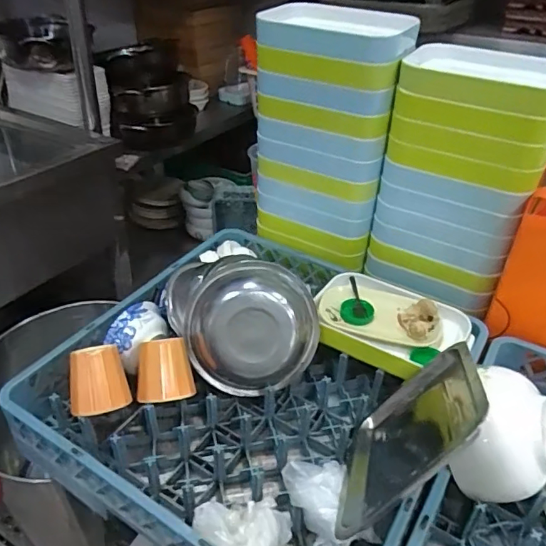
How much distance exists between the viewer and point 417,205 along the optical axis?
0.778m

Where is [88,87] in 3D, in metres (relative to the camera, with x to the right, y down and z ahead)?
(-0.539, -0.541, 1.456)

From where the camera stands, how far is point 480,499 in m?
0.545

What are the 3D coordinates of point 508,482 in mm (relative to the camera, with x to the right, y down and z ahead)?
(254, 225, 536)

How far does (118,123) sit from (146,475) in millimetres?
1262

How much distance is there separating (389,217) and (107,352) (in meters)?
0.483

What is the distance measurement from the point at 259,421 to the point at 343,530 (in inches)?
10.04

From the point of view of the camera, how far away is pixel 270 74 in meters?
0.749

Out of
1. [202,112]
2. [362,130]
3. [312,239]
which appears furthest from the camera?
[202,112]

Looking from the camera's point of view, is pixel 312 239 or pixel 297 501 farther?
pixel 312 239

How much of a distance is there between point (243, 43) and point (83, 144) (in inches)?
34.58

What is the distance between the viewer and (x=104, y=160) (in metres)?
1.536

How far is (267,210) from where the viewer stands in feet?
2.991

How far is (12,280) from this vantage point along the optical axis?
1.111 m

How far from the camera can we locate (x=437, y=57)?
0.748 metres

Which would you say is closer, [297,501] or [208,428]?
[297,501]

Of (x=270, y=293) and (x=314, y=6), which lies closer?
(x=270, y=293)

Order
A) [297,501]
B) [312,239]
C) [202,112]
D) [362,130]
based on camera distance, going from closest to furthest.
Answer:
[297,501] < [362,130] < [312,239] < [202,112]

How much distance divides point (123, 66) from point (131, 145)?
0.819ft

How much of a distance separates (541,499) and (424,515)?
0.502ft

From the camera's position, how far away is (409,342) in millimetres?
704

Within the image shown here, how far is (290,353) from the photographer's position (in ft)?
2.214

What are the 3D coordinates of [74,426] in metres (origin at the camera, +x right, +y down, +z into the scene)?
(-0.270, 0.209, 0.677)
